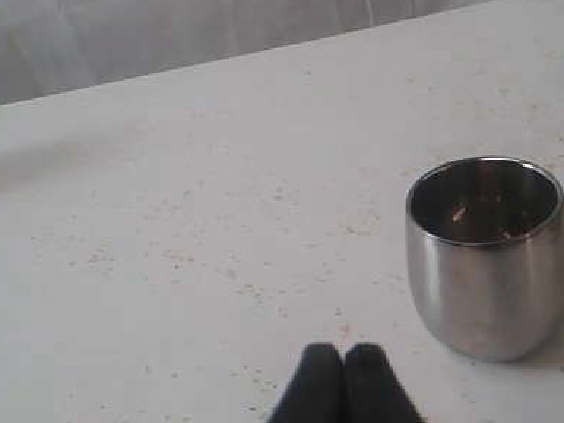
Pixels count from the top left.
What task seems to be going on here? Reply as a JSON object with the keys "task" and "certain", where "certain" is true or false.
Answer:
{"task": "possibly reaching for or handling the metal cup", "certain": false}
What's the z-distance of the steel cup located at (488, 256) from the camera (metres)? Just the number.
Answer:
0.278
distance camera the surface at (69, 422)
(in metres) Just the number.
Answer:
0.347
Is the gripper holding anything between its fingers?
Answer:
No, the dark gripper fingers at the bottom of the photo aren't holding anything visible.
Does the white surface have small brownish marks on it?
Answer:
Yes, small brownish marks are scattered across the white surface.
